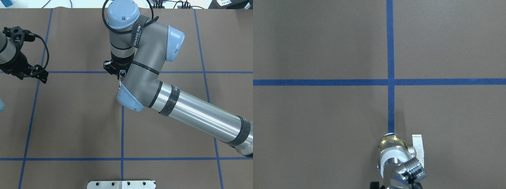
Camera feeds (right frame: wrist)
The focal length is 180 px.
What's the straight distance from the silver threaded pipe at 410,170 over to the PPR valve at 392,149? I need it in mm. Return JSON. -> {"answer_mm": 50}
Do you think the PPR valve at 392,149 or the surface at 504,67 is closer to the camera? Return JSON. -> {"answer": "PPR valve at 392,149"}
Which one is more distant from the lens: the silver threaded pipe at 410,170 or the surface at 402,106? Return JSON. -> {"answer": "surface at 402,106"}
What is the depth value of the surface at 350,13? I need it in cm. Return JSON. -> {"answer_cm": 27.9}
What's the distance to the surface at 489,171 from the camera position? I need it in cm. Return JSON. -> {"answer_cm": 28.6}
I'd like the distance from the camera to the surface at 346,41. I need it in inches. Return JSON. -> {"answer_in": 11.1}
